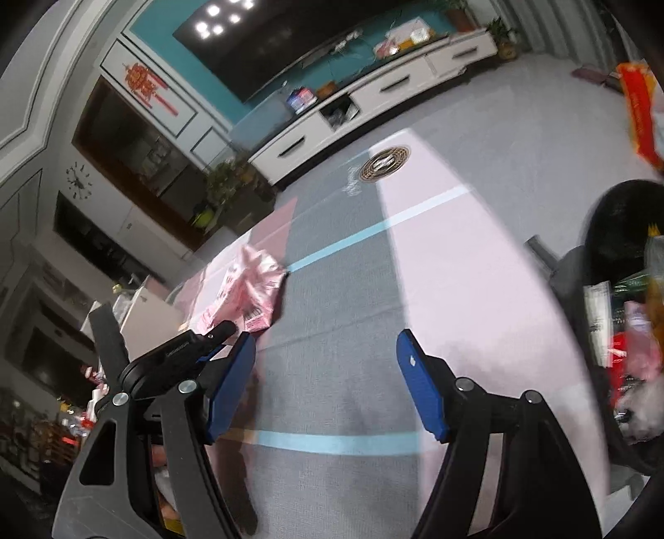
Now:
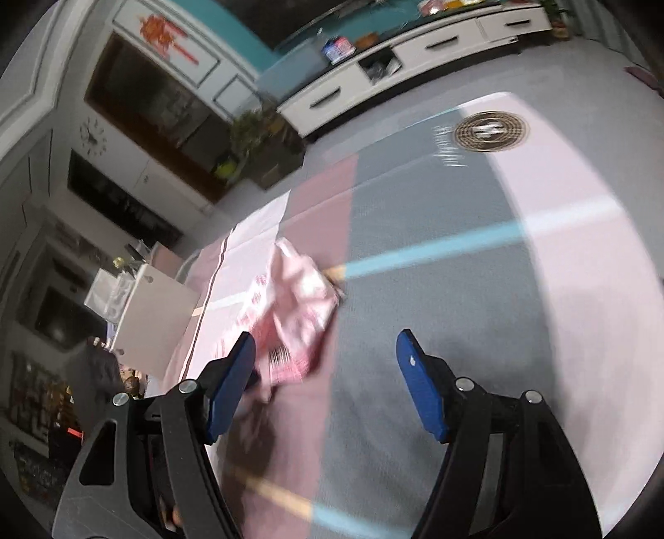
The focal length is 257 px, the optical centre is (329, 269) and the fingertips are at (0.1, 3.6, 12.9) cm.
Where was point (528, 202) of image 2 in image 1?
[394, 207]
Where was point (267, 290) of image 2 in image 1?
[239, 269]
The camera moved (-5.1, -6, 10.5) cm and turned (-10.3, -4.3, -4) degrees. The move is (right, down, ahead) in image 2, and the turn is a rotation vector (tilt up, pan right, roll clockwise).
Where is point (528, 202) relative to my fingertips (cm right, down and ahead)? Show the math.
In image 1: (394, 207)
Lens distortion: too large to triangulate
Estimated depth ≈ 14.3 cm
Right of the camera ≈ 14.9 cm
Down from the camera ≈ -5.1 cm
Offset = (right, down, depth) - fingertips = (14.9, -5.1, 14.3) - (0.1, 3.6, 12.9) = (14.8, -8.7, 1.4) cm
Would closing now pinch that exact spot? no
